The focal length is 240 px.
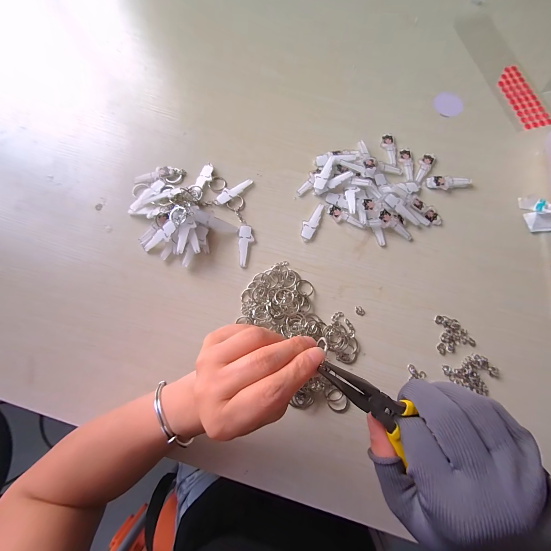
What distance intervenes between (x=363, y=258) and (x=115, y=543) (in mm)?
604

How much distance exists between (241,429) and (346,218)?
0.294 meters

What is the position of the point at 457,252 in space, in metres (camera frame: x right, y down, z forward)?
(0.253, -0.032, 0.335)

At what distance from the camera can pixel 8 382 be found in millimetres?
273

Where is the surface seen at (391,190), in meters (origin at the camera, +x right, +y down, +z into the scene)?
(0.165, -0.121, 0.343)

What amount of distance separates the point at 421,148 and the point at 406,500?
0.432m

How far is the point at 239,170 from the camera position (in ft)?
1.199

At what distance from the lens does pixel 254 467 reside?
0.270 m

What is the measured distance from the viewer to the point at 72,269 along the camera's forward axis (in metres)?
0.329

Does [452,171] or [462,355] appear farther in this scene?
[452,171]

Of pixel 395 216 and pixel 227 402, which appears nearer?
pixel 227 402

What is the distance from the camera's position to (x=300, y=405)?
0.285 m

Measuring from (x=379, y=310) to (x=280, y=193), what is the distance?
0.704 ft

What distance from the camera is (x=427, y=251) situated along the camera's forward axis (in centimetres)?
33.4

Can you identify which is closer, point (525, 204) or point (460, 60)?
point (525, 204)

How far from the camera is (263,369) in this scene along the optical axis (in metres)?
0.142

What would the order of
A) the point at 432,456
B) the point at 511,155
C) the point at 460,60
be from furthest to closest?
the point at 460,60 > the point at 511,155 > the point at 432,456

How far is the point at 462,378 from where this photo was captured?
11.43 inches

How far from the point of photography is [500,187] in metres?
0.359

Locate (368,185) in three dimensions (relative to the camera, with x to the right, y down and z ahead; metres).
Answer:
(0.135, -0.129, 0.347)

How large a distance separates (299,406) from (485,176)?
428 millimetres

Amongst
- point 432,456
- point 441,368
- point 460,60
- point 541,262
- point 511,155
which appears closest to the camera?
point 432,456

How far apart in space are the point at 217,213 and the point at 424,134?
0.354m
